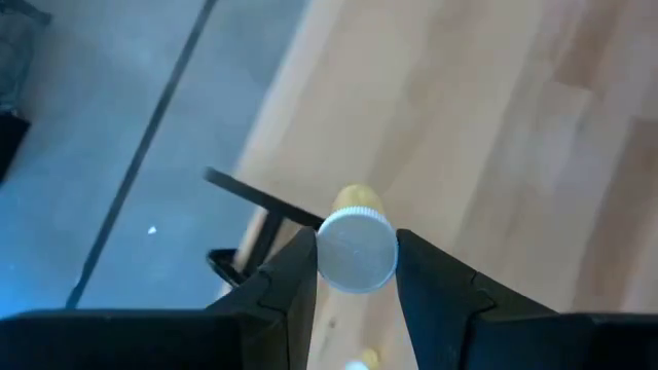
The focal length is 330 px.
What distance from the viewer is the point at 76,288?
1.55 m

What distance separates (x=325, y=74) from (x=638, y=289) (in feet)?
1.15

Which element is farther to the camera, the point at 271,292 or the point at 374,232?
the point at 374,232

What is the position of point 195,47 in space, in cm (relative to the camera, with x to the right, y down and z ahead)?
(-66.5, -68.9, 162.7)

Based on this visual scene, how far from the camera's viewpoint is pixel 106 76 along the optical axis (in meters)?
1.73

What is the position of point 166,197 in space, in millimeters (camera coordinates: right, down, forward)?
(-753, 45, 1513)

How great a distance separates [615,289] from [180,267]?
145.9 centimetres

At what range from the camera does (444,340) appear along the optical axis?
0.234 feet

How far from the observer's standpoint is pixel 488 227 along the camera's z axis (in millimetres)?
359

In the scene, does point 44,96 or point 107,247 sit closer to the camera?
point 107,247

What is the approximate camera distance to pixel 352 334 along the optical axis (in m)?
0.38

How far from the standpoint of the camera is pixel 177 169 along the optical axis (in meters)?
1.52

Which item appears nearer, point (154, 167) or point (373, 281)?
point (373, 281)

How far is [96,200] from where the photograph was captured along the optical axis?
159.7 cm

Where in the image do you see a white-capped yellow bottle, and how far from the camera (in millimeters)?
[357,245], 99 millimeters

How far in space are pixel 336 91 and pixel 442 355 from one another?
0.802ft

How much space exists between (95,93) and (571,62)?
2070 millimetres

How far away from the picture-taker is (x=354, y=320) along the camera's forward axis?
0.39m
